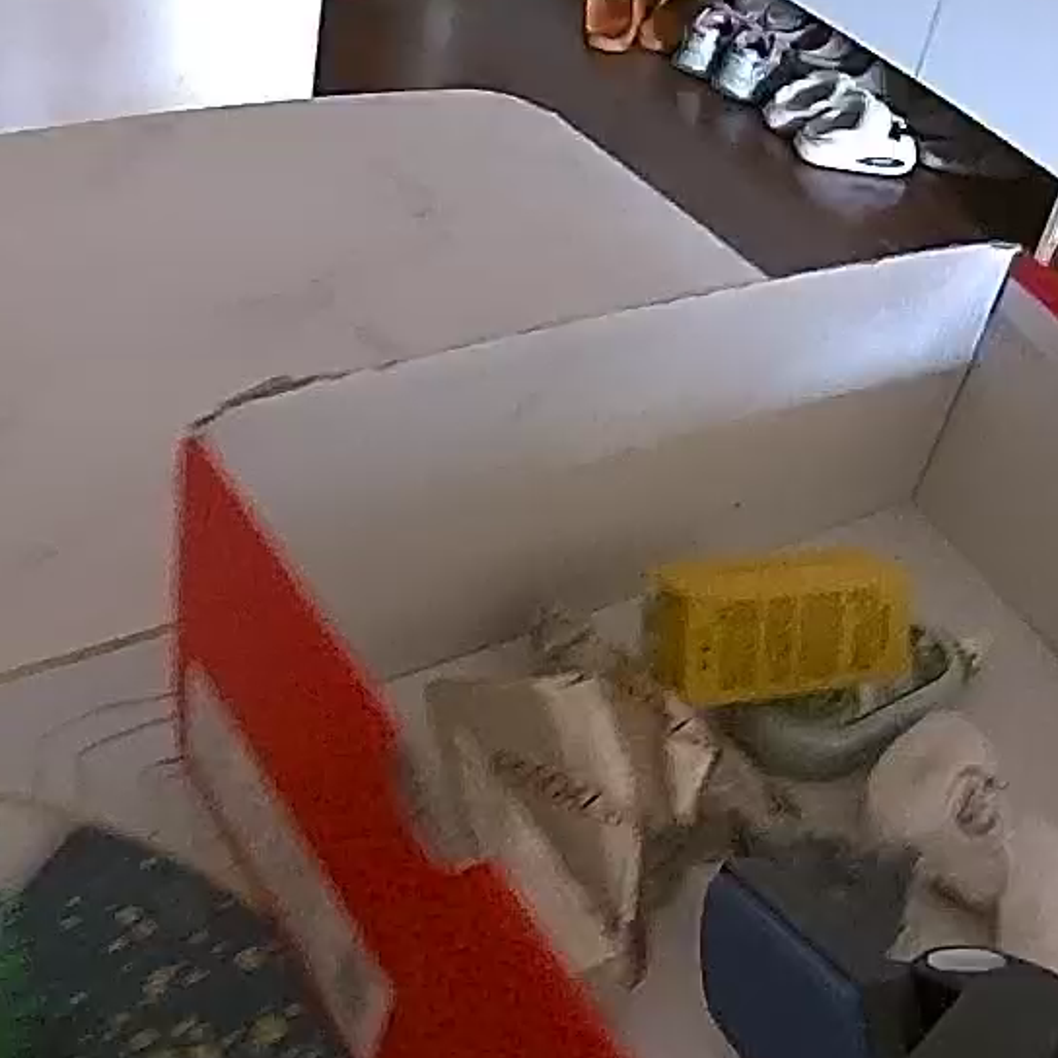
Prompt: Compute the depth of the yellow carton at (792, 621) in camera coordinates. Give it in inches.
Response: About 14.5 in

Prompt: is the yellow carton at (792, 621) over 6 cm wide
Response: No

